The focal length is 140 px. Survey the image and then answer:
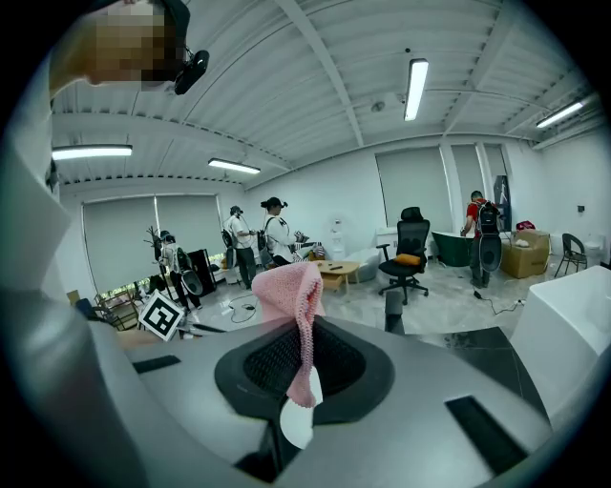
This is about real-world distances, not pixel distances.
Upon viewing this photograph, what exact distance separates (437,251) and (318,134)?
133.40 inches

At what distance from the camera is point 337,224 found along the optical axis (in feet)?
10.40

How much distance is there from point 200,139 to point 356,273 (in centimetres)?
309.3

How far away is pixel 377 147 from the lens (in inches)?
105.31

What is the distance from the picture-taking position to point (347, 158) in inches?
118.79

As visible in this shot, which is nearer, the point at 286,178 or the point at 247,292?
the point at 247,292

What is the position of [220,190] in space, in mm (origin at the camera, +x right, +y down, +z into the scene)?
(-2569, -1577, 3652)

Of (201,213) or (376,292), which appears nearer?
(376,292)

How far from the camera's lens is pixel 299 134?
2313mm

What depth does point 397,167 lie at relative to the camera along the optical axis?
8.712ft

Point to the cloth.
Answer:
(291,295)

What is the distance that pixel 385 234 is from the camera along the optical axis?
8.488ft

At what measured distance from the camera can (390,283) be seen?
6.809ft

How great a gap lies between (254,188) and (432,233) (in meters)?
4.92

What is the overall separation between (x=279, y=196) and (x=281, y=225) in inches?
98.58

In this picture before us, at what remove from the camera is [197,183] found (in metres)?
3.04

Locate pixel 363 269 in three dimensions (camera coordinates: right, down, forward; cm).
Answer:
(90.4, 41.3, 228.4)

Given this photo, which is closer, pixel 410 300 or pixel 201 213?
pixel 410 300
